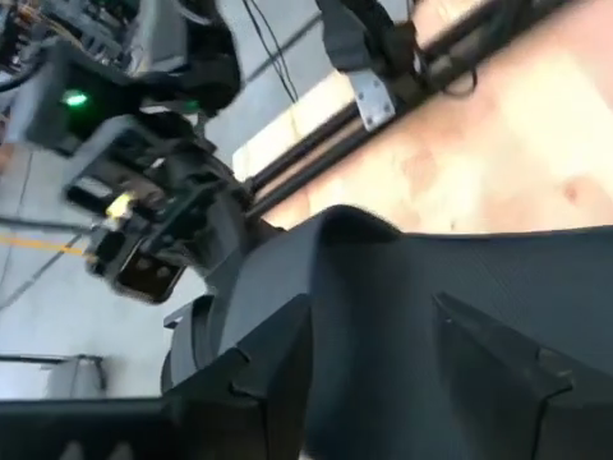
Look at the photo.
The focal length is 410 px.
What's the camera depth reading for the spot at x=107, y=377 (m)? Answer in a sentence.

It's about 2.600 m away.

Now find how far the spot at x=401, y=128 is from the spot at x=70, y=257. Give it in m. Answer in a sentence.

I get 3.686 m.

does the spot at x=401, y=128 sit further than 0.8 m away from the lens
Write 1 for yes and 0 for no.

0

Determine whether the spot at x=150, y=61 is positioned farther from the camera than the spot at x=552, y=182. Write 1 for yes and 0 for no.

0

